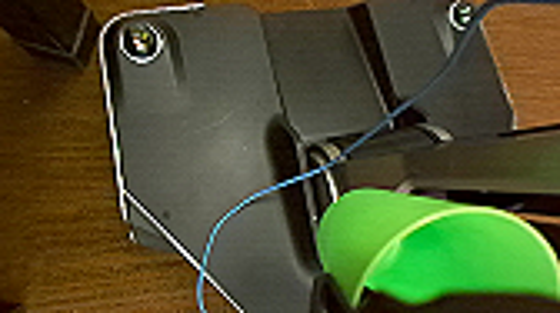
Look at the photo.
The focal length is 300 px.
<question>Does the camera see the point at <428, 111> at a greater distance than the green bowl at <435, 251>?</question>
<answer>Yes</answer>
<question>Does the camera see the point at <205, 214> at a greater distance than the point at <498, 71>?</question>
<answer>No</answer>
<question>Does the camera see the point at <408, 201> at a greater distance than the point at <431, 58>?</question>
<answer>No</answer>
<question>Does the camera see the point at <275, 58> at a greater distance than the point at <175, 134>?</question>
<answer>Yes</answer>
